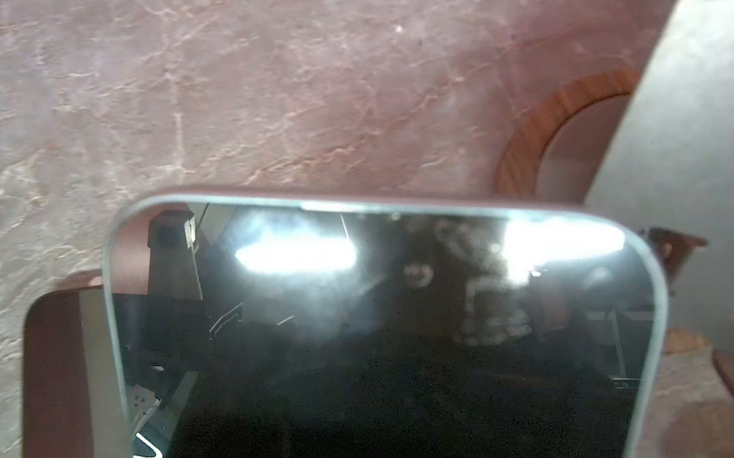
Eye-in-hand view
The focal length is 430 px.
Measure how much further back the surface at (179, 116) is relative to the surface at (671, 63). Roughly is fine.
0.08 metres
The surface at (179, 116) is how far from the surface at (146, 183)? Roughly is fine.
0.03 metres
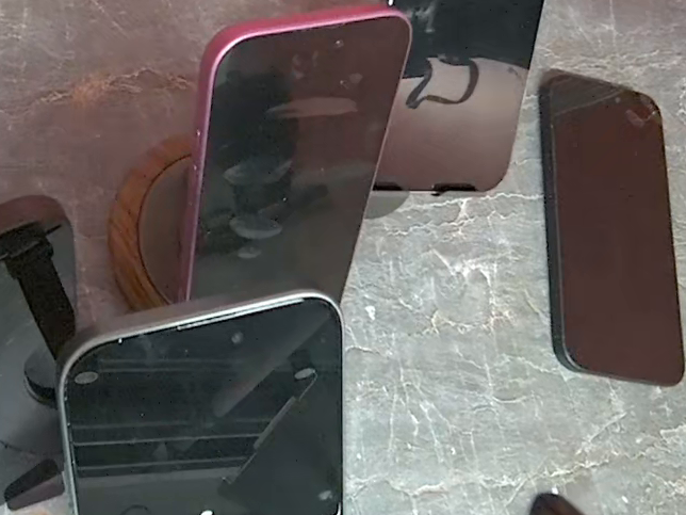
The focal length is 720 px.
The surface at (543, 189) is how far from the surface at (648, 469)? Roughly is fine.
0.13 metres
